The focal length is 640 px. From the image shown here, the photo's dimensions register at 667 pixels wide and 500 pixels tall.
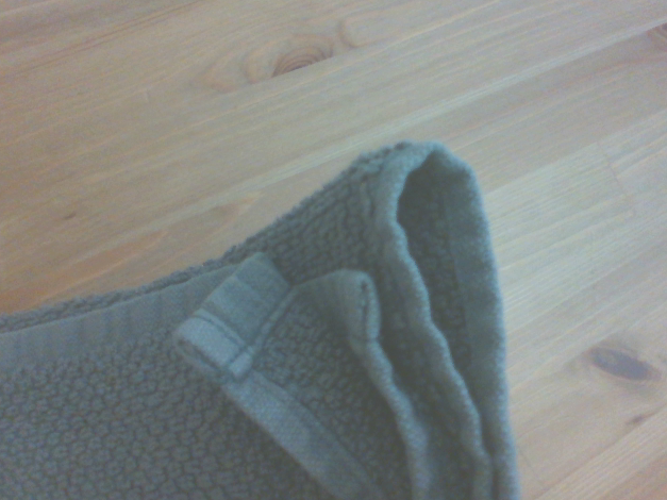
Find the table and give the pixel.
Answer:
(203,92)

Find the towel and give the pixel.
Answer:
(310,387)

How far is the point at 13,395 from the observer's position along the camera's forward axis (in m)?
0.230

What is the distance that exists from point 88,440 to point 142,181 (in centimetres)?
11.0

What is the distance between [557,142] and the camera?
34.9 centimetres

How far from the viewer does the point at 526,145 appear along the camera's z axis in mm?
342

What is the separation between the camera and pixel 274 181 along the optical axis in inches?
11.67

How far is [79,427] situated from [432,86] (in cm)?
22.8

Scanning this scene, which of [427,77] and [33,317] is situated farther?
[427,77]

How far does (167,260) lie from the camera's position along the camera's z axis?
274 millimetres

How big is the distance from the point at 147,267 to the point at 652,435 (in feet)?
0.861

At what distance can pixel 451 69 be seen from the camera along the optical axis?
0.338 metres

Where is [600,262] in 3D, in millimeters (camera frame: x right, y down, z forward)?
(140, 6, 342)

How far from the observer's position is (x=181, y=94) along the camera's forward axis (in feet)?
0.955

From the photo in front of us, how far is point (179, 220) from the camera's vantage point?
11.00 inches

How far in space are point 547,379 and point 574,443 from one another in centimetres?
3.3

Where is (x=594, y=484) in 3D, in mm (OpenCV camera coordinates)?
(126, 114, 314)

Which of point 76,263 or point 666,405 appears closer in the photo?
point 76,263
